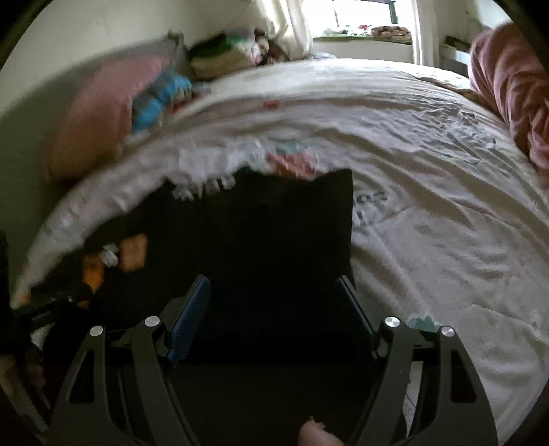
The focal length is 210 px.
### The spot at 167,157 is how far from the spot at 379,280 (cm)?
Around 45.1 centimeters, point to point.

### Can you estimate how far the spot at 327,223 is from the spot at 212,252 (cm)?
It's about 11.0 centimeters.

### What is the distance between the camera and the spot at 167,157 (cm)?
I'd estimate 40.6 centimeters.

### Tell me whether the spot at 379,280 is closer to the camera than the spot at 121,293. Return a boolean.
True

